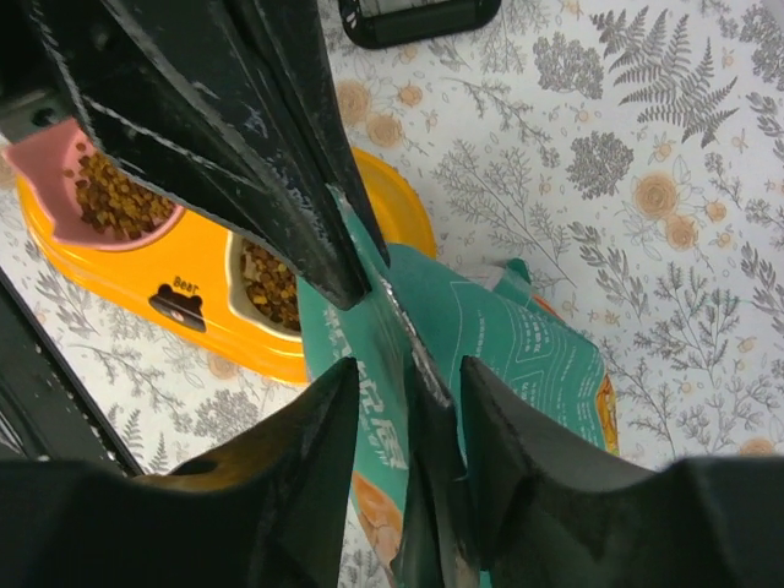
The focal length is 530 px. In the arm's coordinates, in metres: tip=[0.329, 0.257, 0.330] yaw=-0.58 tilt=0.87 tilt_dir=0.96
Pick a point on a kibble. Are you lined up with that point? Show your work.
Kibble: at (123, 208)
Spot straight below the gripper: (408, 365)
Gap right in the image ≈ -0.230 m
Gap up in the image ≈ 0.093 m
Image right, in the arm's axes = (cos(yaw), sin(yaw)) = (cos(-0.58), sin(-0.58)) = (0.836, -0.548)
Image up, in the arm's axes = (-sin(yaw), cos(yaw)) = (0.548, 0.836)
Move = gap right × image right + gap up × image up = -0.230 × (0.836, -0.548) + 0.093 × (0.548, 0.836) = (-0.141, 0.204) m
Target = tip + move = (0.329, 0.257) + (-0.141, 0.204) = (0.188, 0.461) m
Length of the move = √((-0.141)² + 0.204²) = 0.248 m
Lined up (within 0.02 m)? 0.248 ≥ 0.02, so no
